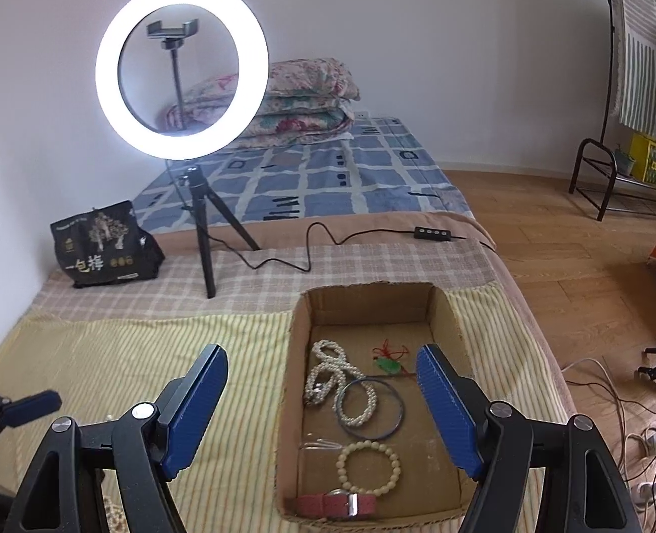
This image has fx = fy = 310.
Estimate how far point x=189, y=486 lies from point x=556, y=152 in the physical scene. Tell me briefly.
Approximately 87.5 in.
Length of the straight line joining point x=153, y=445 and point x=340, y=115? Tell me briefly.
Roughly 45.6 in in a straight line.
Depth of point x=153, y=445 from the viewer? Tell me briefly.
Maybe 2.4 in.
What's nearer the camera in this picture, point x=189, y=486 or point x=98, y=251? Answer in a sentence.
Point x=189, y=486 is nearer the lens.
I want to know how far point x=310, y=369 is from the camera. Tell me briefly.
13.4 in, roughly.
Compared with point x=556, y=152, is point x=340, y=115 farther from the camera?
no
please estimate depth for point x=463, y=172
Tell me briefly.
Around 63.0 in.
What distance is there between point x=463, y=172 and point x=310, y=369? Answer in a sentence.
It's about 64.2 in.
